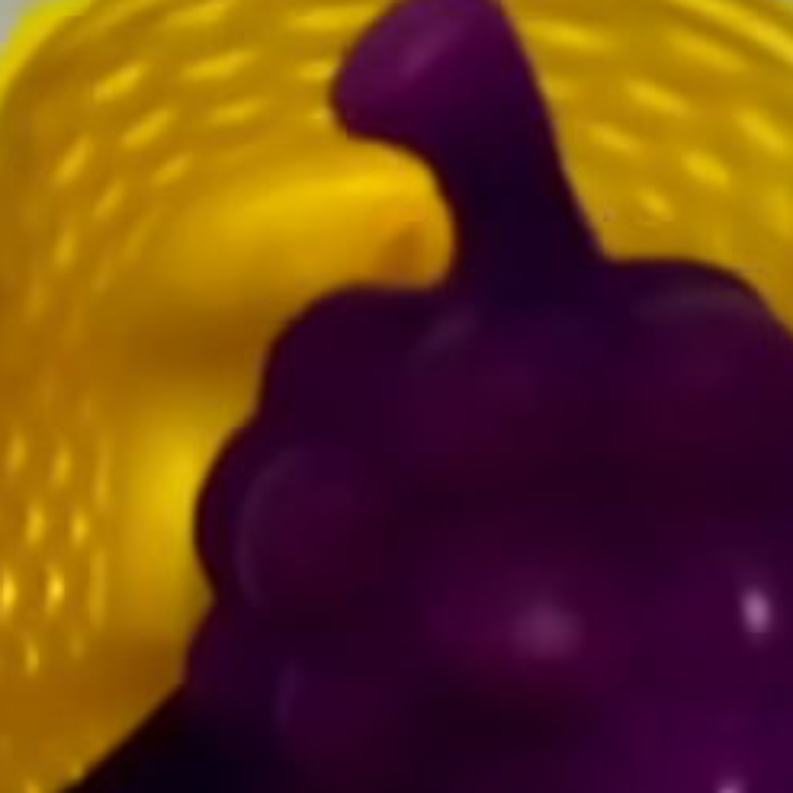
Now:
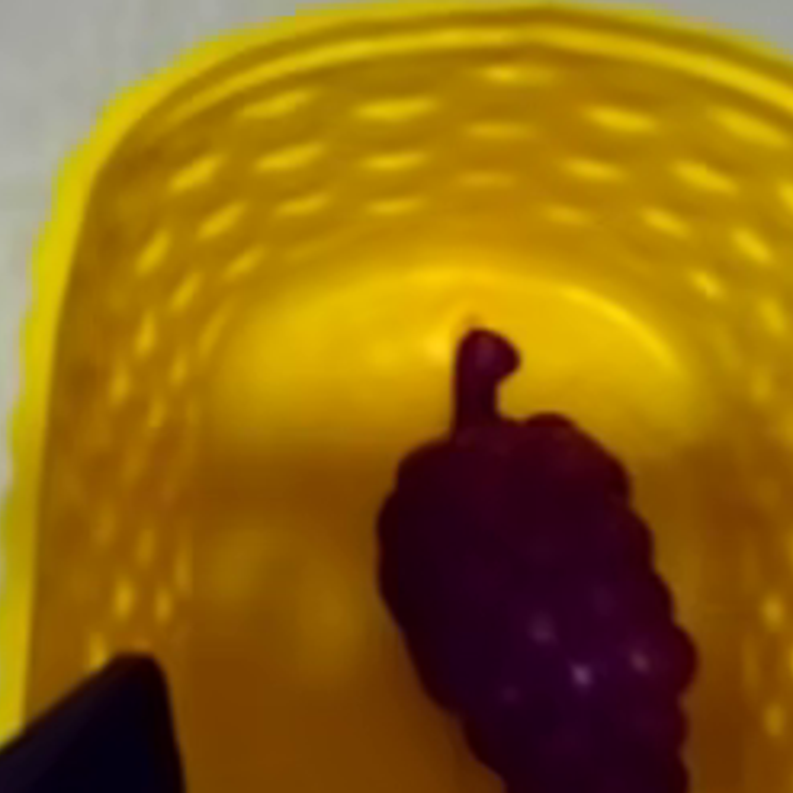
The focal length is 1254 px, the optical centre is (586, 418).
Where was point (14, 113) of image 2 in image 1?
out of view
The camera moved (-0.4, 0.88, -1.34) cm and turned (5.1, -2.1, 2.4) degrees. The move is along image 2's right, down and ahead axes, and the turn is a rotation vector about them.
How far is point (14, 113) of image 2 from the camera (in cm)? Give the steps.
Match in image 1: out of view, so can't triangulate
Depth by eye ~ 31.9 cm
